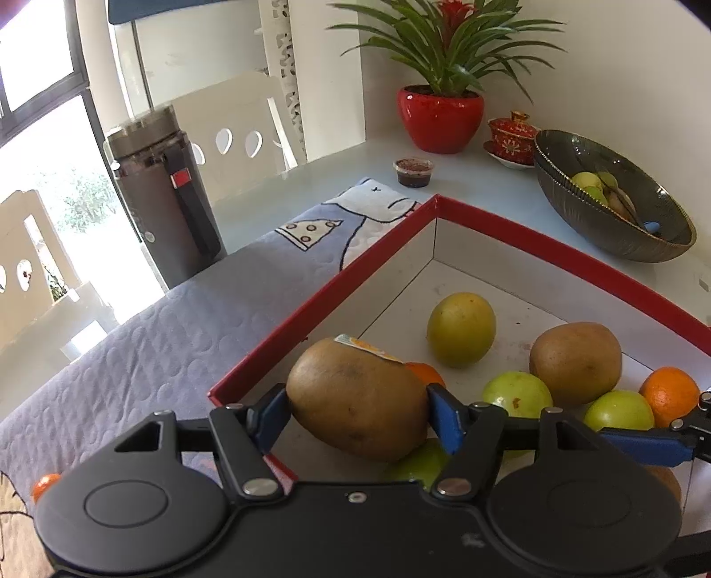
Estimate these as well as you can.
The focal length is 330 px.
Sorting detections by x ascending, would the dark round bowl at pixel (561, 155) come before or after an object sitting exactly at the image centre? after
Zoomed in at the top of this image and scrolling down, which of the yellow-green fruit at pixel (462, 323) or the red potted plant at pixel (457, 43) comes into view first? the red potted plant
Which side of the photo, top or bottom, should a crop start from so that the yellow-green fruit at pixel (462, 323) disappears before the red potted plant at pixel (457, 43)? bottom
